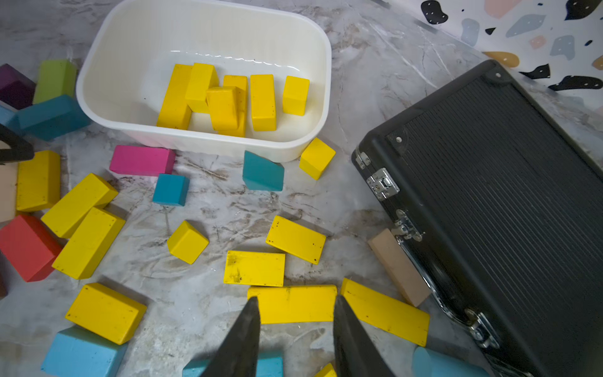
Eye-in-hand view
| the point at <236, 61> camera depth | 293 mm |
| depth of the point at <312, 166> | 238 mm |
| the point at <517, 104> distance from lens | 239 mm |
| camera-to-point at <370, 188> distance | 254 mm |
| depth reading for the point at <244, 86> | 267 mm |
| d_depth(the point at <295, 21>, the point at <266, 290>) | 35 mm |
